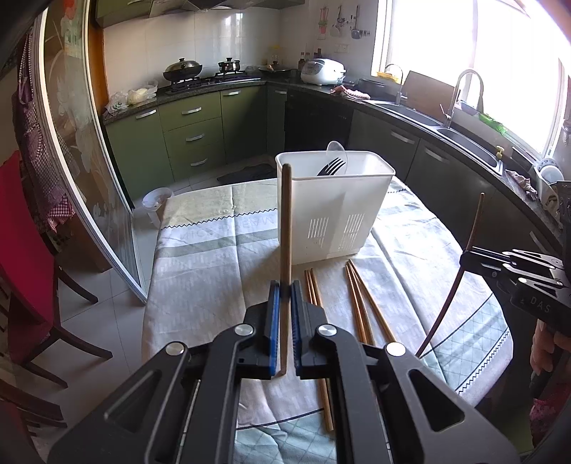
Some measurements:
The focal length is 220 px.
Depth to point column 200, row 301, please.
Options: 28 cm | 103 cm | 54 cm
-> 28 cm
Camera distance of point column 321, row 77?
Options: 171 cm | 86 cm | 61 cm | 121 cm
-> 121 cm
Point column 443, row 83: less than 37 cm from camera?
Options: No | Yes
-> No
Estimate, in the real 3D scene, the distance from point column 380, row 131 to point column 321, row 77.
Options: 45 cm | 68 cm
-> 68 cm
